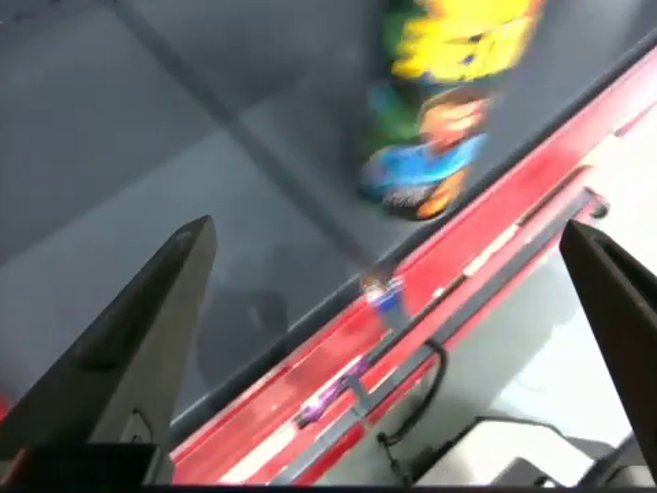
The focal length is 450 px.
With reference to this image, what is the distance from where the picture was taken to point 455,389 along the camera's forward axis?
3.560ft

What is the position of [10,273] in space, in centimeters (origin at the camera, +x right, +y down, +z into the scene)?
(-17.3, 1.5, 25.7)

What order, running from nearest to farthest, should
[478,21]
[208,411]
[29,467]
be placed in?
[29,467], [478,21], [208,411]

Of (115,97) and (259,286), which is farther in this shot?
(115,97)

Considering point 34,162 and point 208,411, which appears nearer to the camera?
point 208,411

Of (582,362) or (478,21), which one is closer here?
(478,21)

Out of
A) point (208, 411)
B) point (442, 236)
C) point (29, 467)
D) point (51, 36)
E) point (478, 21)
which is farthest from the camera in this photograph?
point (51, 36)

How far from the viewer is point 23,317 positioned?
24.6cm

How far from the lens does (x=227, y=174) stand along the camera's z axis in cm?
28.1

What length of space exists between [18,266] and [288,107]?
0.594 ft

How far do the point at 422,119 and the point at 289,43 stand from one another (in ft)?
0.593

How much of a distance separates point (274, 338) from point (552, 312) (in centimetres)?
113.8

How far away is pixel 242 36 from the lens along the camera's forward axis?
32.9cm

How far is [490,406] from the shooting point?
1.077 metres

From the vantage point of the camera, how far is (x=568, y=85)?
0.304 m

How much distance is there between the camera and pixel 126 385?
3.02 inches

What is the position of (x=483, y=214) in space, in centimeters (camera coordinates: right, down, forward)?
(9.8, -2.0, 28.0)

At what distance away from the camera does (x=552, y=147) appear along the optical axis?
0.960 ft

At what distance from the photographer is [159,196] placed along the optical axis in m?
0.276

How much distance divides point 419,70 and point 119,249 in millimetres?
190

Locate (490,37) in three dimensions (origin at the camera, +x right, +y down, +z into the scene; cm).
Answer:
(5.4, -6.9, 14.8)

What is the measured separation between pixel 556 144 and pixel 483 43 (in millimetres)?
176

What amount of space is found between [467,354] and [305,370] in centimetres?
96.9
